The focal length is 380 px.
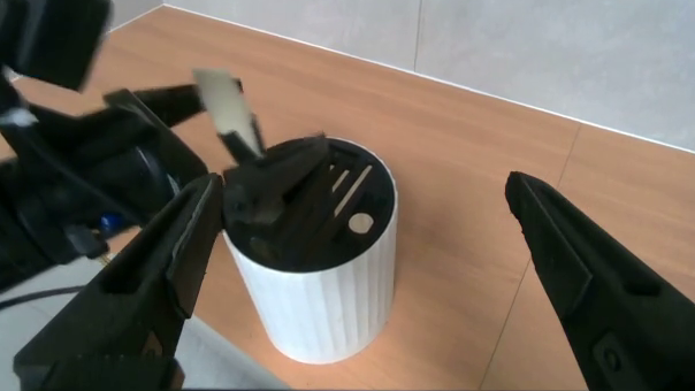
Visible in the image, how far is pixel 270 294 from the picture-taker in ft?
1.03

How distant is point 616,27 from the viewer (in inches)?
20.87

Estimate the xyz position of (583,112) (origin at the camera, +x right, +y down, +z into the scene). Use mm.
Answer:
(397, -140, 635)

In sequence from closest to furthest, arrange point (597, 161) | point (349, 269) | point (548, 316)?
point (349, 269) → point (548, 316) → point (597, 161)

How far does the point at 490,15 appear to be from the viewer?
604mm

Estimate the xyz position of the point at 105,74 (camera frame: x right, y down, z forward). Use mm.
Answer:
(-578, -290, 879)

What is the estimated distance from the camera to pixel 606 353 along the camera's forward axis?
84 mm

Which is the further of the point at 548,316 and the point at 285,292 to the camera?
the point at 548,316

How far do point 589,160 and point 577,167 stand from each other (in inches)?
1.15

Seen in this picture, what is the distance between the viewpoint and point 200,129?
670 millimetres

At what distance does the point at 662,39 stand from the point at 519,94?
20.1 cm

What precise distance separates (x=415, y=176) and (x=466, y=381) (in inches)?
11.92

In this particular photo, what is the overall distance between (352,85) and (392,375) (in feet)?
1.83

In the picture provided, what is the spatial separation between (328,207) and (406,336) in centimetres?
21.2

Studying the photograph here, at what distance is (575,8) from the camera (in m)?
0.54

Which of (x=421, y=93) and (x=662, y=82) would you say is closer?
(x=662, y=82)

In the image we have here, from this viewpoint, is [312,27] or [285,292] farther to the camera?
[312,27]

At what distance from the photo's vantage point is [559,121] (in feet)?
2.19

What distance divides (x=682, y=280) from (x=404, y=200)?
0.35m

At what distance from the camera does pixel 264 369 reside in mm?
418

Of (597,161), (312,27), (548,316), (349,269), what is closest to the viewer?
(349,269)

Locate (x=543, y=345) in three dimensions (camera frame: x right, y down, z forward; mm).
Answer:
(219, 168, 425)

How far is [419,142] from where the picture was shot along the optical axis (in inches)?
25.76
